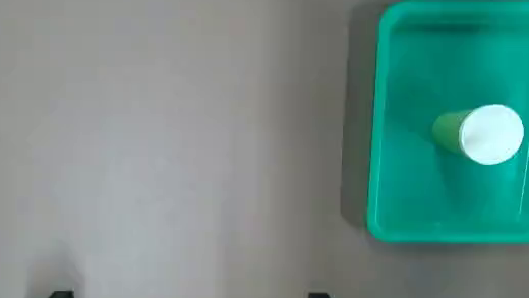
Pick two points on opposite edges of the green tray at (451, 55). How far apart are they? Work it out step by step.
Actual size ≈ 31.5 cm
Edge pixels: (452, 0), (452, 241)
Apparent size = 241 - 0 = 241 px
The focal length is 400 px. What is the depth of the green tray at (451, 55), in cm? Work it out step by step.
Distance from the camera = focal length * actual size / apparent size = 400 * 31.5 / 241 = 52.3 cm
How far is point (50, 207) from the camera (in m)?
0.58
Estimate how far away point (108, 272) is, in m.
0.59
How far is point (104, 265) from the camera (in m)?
0.59
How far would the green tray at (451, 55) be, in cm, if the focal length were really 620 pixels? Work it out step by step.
Distance from the camera = focal length * actual size / apparent size = 620 * 31.5 / 241 = 81.0 cm
